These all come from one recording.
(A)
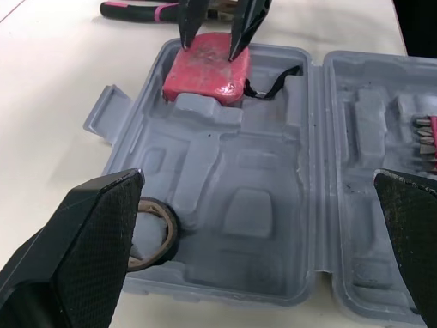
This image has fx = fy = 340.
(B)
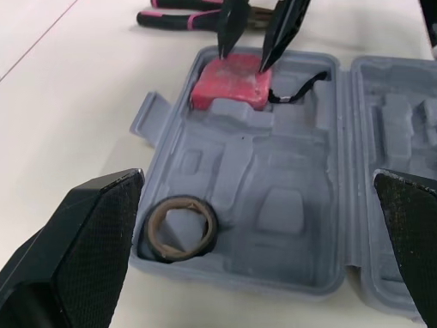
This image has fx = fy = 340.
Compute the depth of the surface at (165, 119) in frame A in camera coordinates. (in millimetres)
Roughly 232 millimetres
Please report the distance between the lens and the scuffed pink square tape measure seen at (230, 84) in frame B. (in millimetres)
Roughly 259 millimetres
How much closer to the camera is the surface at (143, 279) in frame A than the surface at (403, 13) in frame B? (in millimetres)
180 millimetres
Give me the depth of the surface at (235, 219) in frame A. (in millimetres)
Roughly 188 millimetres
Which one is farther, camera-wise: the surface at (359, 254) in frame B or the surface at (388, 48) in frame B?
The surface at (388, 48) in frame B
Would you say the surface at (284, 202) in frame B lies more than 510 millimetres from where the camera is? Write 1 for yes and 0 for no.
0
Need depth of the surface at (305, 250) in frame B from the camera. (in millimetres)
Roughly 187 millimetres
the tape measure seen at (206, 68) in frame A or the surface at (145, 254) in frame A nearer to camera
The surface at (145, 254) in frame A
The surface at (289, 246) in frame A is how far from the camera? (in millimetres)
Roughly 176 millimetres
